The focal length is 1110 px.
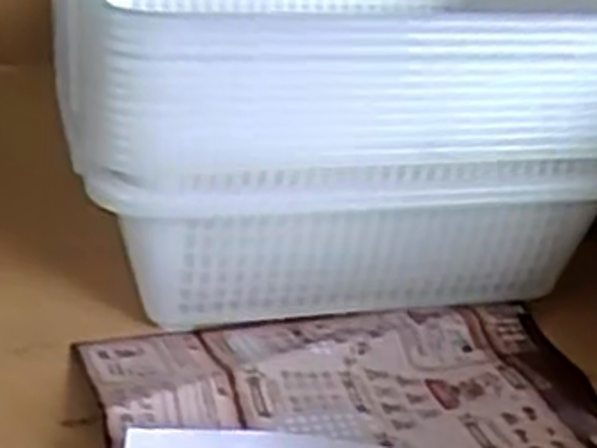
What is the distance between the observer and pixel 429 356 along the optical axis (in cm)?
66.8

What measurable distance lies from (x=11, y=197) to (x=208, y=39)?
65.3 centimetres

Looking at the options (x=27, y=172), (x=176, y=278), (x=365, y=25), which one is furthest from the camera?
(x=27, y=172)

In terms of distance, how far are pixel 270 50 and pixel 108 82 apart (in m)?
0.085

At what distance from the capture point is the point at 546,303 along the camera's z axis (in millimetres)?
754

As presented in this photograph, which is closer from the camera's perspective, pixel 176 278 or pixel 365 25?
pixel 365 25

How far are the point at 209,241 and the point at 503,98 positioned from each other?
190mm

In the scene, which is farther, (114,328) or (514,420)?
(114,328)

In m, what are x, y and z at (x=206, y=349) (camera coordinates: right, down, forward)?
(-0.055, 0.076, 0.668)

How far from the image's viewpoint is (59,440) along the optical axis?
1.932 feet

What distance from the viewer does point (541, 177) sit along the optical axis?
0.669m

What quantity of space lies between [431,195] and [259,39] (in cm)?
13.8

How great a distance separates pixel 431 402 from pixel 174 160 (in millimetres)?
204

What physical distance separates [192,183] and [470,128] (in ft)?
0.553

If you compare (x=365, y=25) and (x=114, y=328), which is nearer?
(x=365, y=25)

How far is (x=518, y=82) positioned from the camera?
641mm

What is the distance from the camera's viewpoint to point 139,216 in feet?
2.009

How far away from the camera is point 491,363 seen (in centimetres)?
67.2

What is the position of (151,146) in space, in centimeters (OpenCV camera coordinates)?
(-7.8, -4.1, 59.8)

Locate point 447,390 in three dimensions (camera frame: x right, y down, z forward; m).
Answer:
(0.088, 0.099, 0.651)

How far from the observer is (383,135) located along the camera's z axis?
0.632 metres

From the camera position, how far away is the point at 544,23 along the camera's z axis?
605 millimetres

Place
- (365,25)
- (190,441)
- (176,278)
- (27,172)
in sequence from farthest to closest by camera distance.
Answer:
(27,172) → (176,278) → (365,25) → (190,441)
